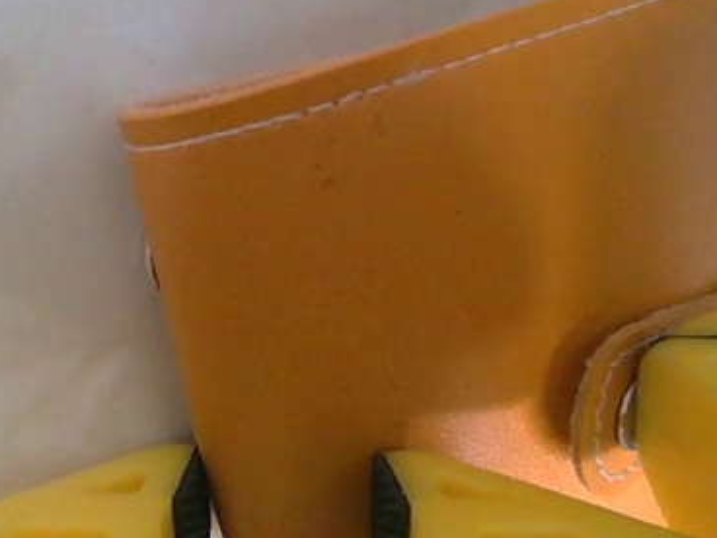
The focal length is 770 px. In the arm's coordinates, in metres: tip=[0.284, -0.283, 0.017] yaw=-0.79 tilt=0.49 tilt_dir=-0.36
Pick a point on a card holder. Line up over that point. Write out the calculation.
Card holder: at (437, 236)
Where the gripper would land: (293, 481)
Offset right in the picture ≈ 0.012 m
Offset up in the picture ≈ 0.033 m
Picture right, in the arm's axes = (cos(yaw), sin(yaw)) = (cos(-0.79), sin(-0.79)) = (0.704, -0.710)
Picture up, in the arm's axes = (-sin(yaw), cos(yaw)) = (0.710, 0.704)
Move = offset right × picture right + offset up × picture up = 0.012 × (0.704, -0.710) + 0.033 × (0.710, 0.704) = (0.032, 0.015) m
Target = tip + move = (0.284, -0.283) + (0.032, 0.015) = (0.316, -0.268) m
Length of the move = √(0.032² + 0.015²) = 0.035 m
Lined up before the move (within 0.02 m)? 0.035 ≥ 0.02, so no
